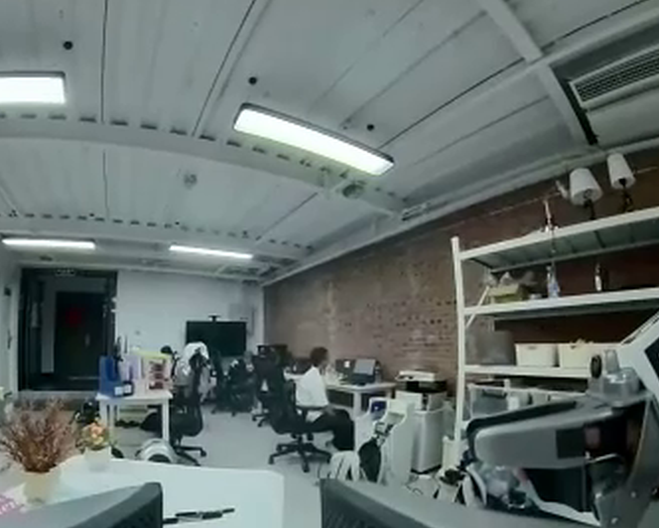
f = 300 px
Determine whether the surface at (74, 122) or the pens located at (201, 517) is closer to the camera. Use a full sentence. -> Between the surface at (74, 122) and the pens located at (201, 517), the lens is nearest to the pens located at (201, 517).
What's the 3D distance the surface at (155, 213) to the surface at (74, 122)? Use a full sentence. -> The surface at (155, 213) and the surface at (74, 122) are 1.81 meters apart.
How far from the camera would you say the surface at (417, 382) is? Use a full sentence. -> As far as I can tell, the surface at (417, 382) is 2.85 meters from the camera.
dist the pens located at (201, 517) to the surface at (491, 233)? Use a full sentence. -> The direct distance between the pens located at (201, 517) and the surface at (491, 233) works out to 3.22 meters.
What is the distance between the camera and the surface at (491, 233)? Use a full sentence. -> From where the picture was taken, the surface at (491, 233) is about 2.96 meters away.
Is the surface at (155, 213) in excess of 2 meters from the lens? -> Yes
Compute the depth of the surface at (471, 350) in camera coordinates. Use a full sentence. -> Measured from the camera, the surface at (471, 350) is 2.80 meters away.
Report the depth value at the surface at (386, 187). Use a full sentence. -> The camera depth at the surface at (386, 187) is 3.55 meters.
